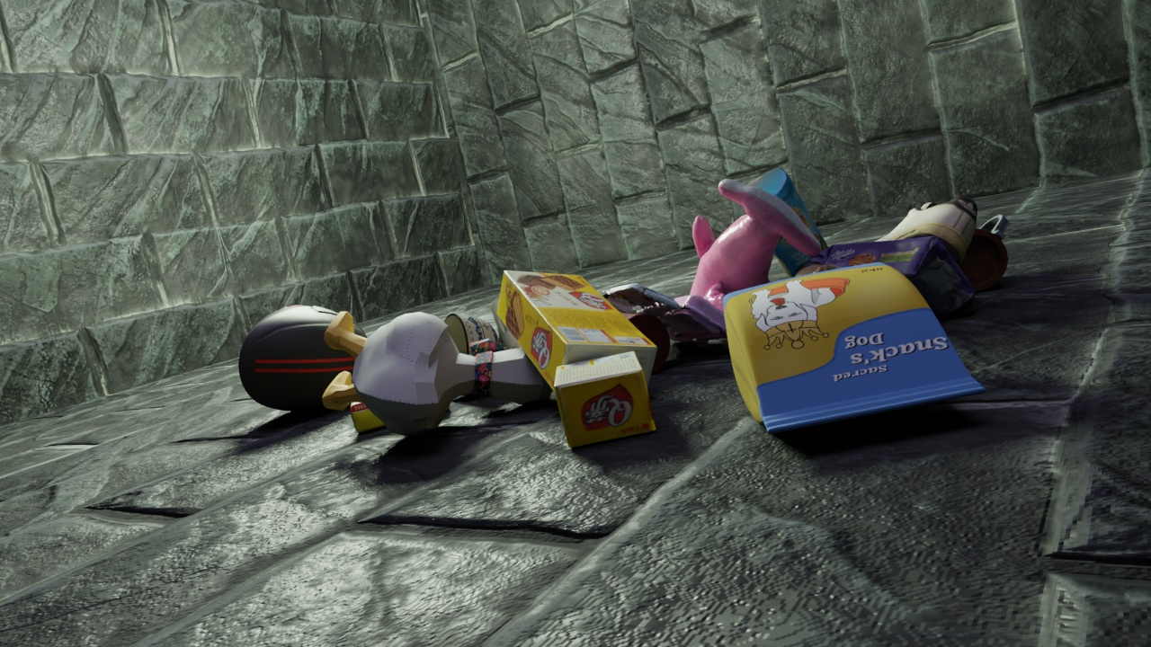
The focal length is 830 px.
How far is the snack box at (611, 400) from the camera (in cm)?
79.0
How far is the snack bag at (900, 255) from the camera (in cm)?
101.2
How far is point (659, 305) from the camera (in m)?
1.070
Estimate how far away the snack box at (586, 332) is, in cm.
96.0
